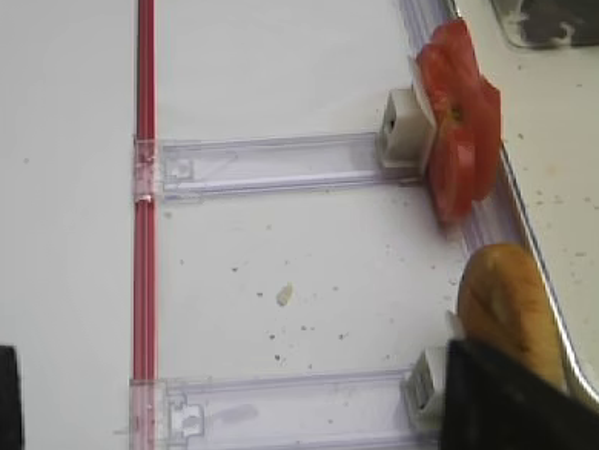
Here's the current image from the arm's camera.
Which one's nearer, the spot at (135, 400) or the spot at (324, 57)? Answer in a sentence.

The nearer one is the spot at (135, 400).

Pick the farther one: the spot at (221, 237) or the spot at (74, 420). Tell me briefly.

Probably the spot at (221, 237).

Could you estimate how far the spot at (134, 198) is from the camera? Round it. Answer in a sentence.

It's roughly 15 in from the lens.

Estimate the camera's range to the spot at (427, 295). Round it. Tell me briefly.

Roughly 15 in from the viewpoint.

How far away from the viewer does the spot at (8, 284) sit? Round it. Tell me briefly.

Close to 14 in.

